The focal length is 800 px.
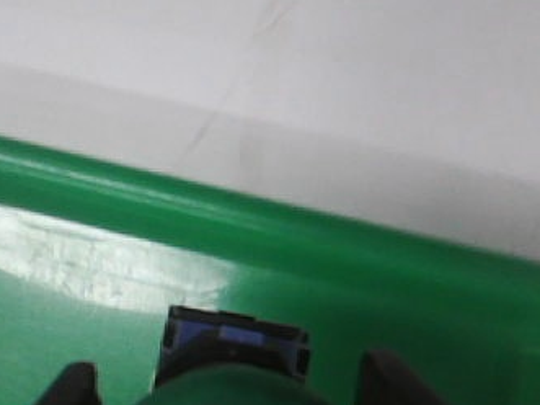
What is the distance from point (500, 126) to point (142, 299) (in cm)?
12.7

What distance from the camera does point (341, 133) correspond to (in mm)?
261

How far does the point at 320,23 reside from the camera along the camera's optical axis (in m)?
0.265

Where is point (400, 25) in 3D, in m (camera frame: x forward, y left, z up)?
(0.264, -0.042, 0.057)

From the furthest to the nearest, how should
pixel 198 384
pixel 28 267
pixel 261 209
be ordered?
pixel 28 267 → pixel 261 209 → pixel 198 384

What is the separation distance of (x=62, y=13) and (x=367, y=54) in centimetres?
10.2

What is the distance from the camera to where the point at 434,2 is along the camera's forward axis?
0.869 ft

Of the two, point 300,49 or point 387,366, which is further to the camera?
point 300,49

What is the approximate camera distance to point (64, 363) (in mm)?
259

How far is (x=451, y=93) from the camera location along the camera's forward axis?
0.263 metres

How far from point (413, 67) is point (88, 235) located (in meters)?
0.119

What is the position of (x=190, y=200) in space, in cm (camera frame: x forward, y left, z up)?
(23.4, 2.3, 0.1)

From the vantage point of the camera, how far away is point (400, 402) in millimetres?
97

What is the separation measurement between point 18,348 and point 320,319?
99 millimetres

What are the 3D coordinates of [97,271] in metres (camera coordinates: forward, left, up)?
(0.260, 0.057, -0.023)

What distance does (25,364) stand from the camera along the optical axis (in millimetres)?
259

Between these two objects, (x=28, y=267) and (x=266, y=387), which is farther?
(x=28, y=267)

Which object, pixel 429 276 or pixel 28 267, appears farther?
pixel 28 267

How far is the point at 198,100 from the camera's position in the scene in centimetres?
26.3

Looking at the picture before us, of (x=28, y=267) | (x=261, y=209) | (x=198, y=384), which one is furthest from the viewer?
(x=28, y=267)

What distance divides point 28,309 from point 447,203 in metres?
0.140

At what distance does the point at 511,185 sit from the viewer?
261mm

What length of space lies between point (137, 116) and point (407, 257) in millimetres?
98
